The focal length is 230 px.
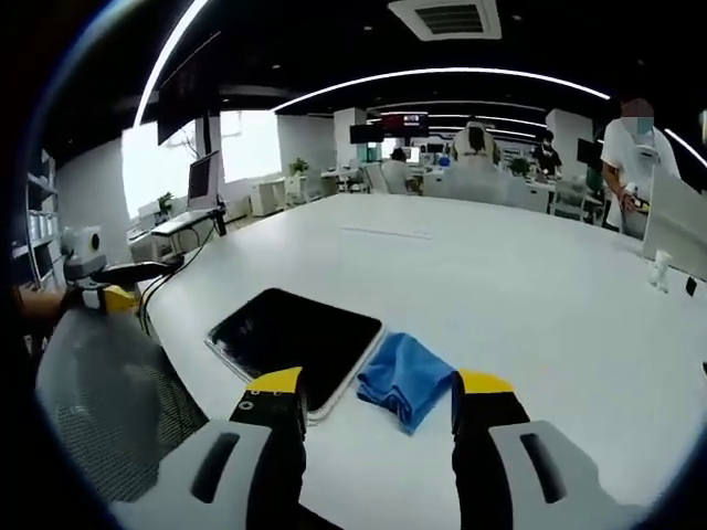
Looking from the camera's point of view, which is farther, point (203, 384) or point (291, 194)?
point (291, 194)

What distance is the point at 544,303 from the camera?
30.0 centimetres

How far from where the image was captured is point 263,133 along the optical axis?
4.532 m

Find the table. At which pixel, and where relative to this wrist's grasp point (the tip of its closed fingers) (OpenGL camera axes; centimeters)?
(530, 277), offset (30.7, 3.4, -24.5)

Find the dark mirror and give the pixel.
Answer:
(293, 337)

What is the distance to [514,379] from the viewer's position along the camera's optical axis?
0.193m

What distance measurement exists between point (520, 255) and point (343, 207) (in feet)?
2.544

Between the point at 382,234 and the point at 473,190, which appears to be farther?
the point at 473,190

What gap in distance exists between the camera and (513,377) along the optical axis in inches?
7.71

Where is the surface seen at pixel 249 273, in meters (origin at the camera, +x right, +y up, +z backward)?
(-0.264, -0.014, -0.471)

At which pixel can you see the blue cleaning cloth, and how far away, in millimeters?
(404, 378), 186 millimeters

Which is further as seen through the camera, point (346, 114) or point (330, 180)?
point (346, 114)

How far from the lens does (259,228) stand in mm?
837

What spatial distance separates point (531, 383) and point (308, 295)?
13.77 inches

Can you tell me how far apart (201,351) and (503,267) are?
1.823 ft

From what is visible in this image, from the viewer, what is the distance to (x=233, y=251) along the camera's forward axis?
0.620 m

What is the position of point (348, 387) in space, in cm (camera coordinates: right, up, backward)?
(-1.9, -12.3, -21.4)

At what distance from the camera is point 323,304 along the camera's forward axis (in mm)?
346

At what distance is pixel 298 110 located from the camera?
16.677ft

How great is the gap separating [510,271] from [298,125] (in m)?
6.594
